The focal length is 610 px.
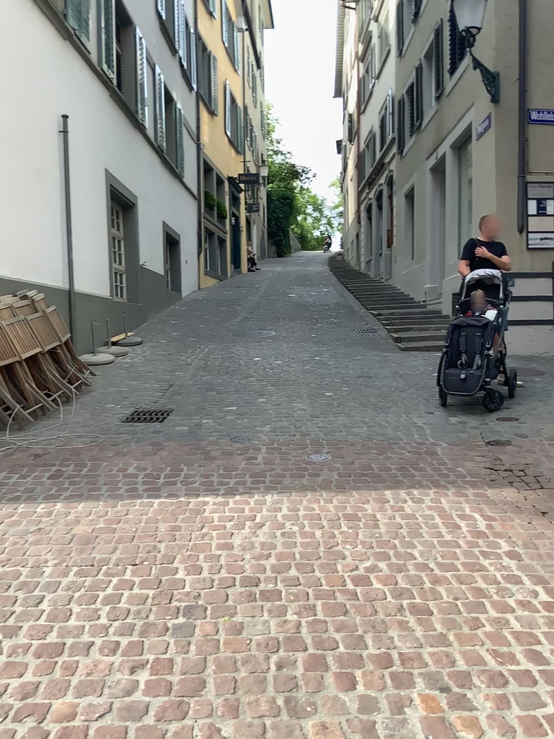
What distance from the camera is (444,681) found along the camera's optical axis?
2.07 meters

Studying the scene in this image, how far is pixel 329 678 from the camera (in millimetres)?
2086

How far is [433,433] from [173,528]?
246 cm

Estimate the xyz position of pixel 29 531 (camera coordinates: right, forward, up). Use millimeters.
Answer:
(-1273, 3168, -874)

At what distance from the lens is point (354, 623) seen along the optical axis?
7.86 feet

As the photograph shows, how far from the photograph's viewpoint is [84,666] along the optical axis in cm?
214

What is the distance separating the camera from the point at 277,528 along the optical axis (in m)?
3.21

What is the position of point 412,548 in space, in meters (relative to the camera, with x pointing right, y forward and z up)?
(0.67, 3.00, -0.91)

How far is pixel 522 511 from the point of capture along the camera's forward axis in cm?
344

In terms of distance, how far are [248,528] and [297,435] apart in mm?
1605

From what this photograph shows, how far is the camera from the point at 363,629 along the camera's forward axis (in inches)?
92.9

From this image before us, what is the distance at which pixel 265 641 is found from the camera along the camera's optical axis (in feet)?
7.50

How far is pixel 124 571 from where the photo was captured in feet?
9.08

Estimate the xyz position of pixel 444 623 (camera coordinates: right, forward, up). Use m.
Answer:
(0.66, 2.40, -1.02)

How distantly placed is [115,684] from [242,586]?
2.38 feet

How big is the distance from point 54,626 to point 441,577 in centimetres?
163
